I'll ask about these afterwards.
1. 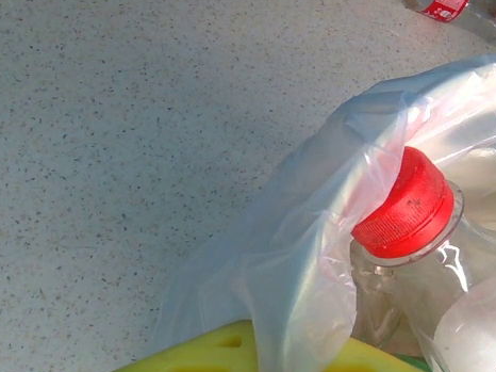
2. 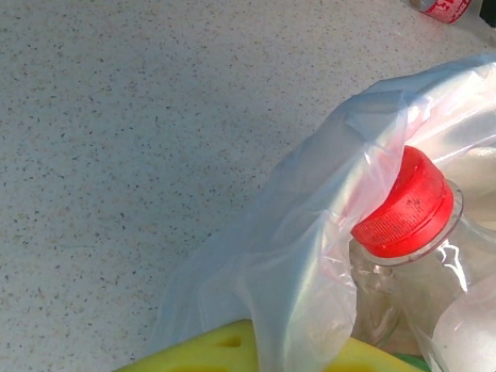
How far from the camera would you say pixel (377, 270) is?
Around 12cm.
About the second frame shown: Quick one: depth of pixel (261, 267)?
Maybe 8cm.
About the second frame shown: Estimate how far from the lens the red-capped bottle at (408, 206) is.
I'd say 10cm.
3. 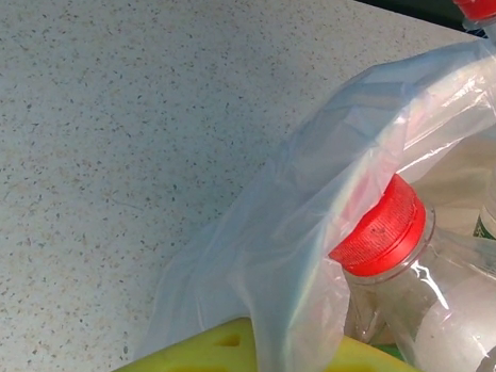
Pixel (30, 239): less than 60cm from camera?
yes
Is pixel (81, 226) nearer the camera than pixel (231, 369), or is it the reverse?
Pixel (231, 369) is closest.
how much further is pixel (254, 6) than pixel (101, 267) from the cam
Close to 13cm.
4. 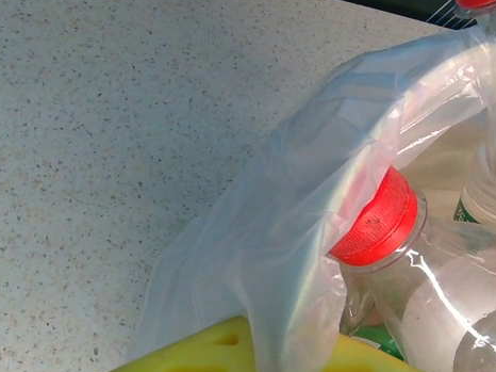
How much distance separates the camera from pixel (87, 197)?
Maybe 36cm.
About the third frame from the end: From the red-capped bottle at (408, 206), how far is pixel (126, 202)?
It's about 31cm.
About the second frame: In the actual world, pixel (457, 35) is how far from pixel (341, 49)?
The distance is about 22cm.
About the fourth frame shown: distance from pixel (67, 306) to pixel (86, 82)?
About 20cm.
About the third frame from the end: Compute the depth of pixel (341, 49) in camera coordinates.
52cm.
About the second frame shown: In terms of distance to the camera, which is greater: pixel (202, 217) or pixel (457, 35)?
Pixel (457, 35) lies farther out.
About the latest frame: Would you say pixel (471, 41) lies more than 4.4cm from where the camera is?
yes
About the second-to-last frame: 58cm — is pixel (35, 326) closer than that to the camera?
yes
